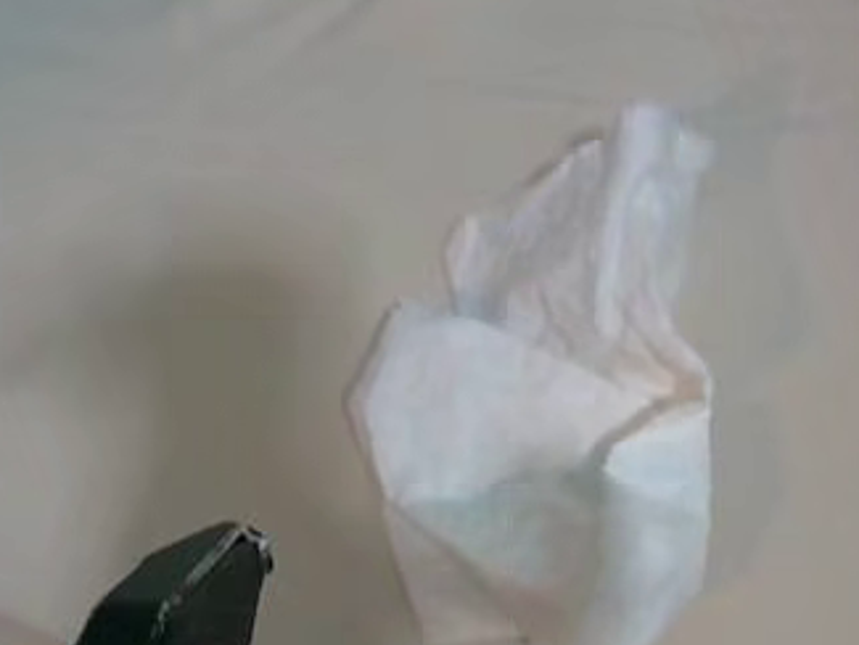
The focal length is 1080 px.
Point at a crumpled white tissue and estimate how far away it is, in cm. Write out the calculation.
Location: (548, 471)
Opposite edges: (352, 392), (712, 392)
Span in pixels = 712 - 352 = 360 px
True span ≈ 9.1 cm
Depth = focal length * true span / span in pixels = 1080 * 9.1 / 360 = 27.3 cm
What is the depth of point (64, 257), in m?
0.309
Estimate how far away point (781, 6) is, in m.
0.298
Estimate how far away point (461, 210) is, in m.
0.291
